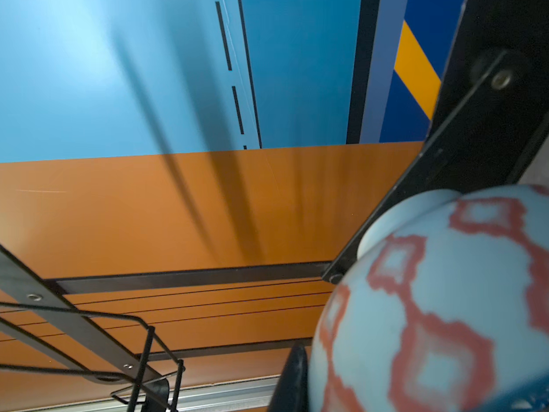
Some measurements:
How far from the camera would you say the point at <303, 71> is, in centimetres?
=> 17.7
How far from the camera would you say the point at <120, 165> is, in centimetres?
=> 23.6
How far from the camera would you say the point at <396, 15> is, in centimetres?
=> 15.1
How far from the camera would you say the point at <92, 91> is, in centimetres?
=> 19.3
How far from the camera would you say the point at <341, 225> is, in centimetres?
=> 29.3
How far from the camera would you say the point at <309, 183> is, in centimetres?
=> 24.9
